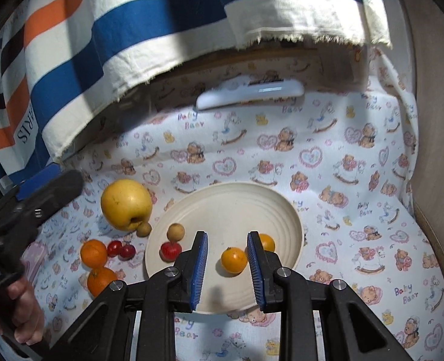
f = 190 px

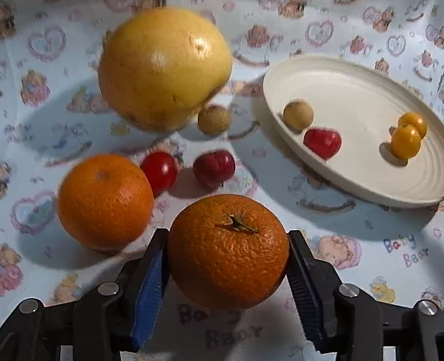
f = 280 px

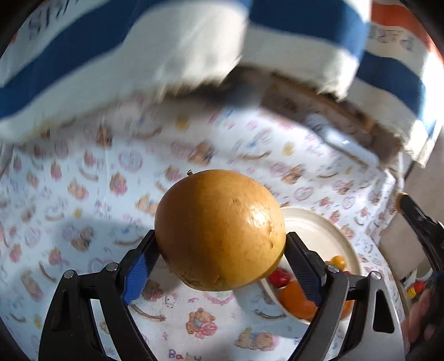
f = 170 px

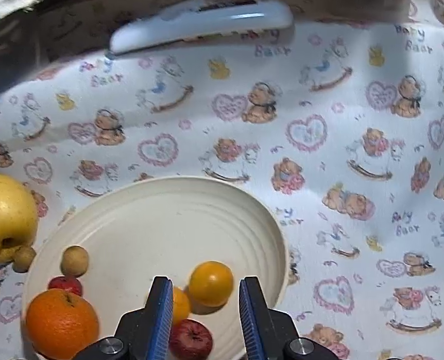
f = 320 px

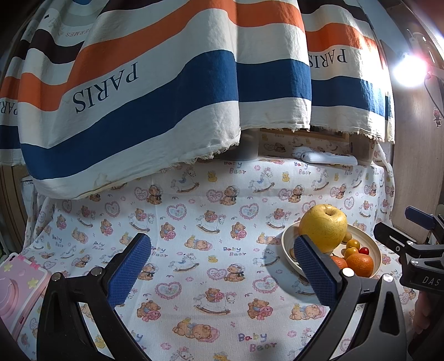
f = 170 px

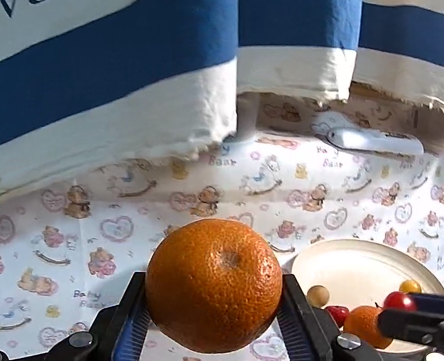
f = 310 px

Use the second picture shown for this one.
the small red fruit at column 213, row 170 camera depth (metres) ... 0.163
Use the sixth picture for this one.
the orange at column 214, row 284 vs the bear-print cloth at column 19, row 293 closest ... orange
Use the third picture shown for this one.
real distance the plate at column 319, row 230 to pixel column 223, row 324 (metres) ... 0.216
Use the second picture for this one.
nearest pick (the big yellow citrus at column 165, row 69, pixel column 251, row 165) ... big yellow citrus at column 165, row 69
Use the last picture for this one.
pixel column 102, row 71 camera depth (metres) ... 0.200
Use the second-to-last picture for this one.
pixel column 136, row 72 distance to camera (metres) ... 0.187
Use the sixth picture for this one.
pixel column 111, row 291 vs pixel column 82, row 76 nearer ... pixel column 82, row 76
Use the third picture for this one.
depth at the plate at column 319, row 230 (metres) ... 0.251
